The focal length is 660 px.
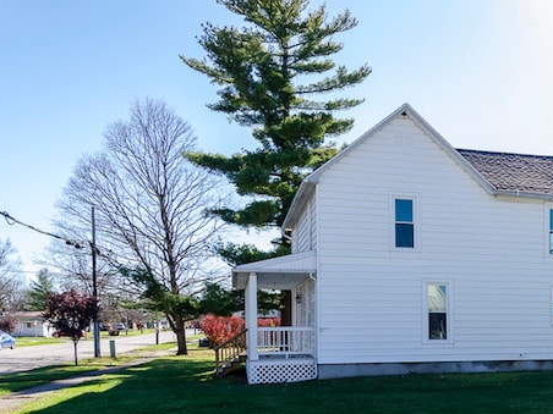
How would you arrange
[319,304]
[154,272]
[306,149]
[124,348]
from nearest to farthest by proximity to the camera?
[319,304] < [306,149] < [154,272] < [124,348]

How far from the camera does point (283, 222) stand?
2689cm

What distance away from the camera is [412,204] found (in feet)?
62.7

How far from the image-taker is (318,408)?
1334cm

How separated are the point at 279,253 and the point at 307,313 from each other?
20.5 ft

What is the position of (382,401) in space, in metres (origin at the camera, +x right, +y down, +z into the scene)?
(2.25, 4.13, 14.09)

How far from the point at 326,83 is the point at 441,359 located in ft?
45.7

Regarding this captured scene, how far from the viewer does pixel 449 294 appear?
751 inches

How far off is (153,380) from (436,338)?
8.74 metres

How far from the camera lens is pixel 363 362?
18.5 m

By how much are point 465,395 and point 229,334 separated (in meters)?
20.4

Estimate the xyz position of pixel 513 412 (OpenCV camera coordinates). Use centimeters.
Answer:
(449, 390, 1248)

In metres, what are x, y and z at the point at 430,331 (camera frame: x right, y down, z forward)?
(4.42, 3.59, 18.96)

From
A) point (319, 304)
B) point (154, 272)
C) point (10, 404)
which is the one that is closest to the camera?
point (10, 404)

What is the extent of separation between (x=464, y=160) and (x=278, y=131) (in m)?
9.17

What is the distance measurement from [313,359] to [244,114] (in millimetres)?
13429

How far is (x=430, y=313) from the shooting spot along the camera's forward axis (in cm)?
1899

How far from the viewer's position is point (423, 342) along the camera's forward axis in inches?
741

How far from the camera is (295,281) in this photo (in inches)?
829

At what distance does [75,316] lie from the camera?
99.7ft

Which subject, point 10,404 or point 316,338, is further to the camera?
point 316,338

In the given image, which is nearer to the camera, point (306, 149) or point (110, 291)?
point (306, 149)

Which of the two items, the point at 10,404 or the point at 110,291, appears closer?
the point at 10,404
